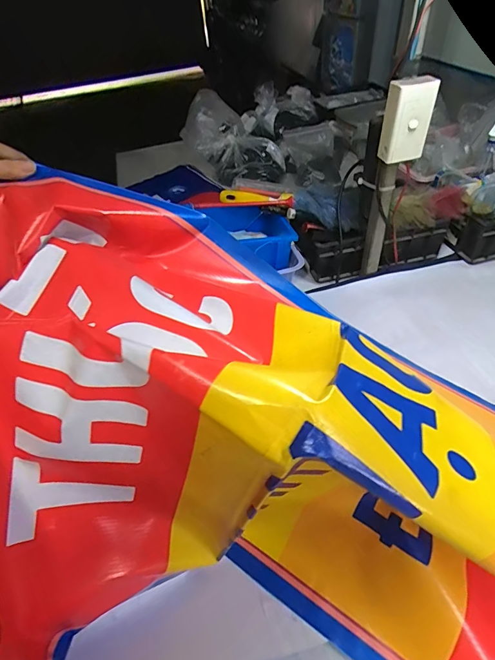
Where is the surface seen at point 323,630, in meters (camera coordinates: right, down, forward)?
(0.094, 0.369, 0.459)

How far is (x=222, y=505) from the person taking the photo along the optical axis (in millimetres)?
348

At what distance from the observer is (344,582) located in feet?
1.571

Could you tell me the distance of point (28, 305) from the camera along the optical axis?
14.00 inches

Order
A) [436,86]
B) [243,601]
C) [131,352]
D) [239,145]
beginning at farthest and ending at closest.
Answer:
1. [239,145]
2. [436,86]
3. [243,601]
4. [131,352]

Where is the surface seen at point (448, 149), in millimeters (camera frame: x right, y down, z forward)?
(605, -541, 1123)

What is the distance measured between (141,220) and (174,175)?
130.2 centimetres

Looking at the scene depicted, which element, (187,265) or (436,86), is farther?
(436,86)

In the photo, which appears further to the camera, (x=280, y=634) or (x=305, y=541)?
(x=305, y=541)

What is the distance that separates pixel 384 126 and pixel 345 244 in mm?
283

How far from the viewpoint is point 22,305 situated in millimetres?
350

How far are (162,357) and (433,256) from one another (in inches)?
38.54

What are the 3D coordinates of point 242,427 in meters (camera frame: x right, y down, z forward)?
(-0.003, 0.064, 0.248)

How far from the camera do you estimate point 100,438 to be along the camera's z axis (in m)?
0.330

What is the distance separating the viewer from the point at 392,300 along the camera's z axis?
0.873 meters

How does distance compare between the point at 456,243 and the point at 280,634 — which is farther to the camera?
the point at 456,243

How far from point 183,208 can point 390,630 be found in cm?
57.6

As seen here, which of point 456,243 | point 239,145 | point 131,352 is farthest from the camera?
point 239,145

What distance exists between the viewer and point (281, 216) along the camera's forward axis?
92.6 centimetres

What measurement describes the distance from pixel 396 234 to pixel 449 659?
798mm

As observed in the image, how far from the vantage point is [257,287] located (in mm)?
546

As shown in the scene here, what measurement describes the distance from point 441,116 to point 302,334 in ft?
5.050

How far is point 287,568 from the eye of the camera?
50.2 cm
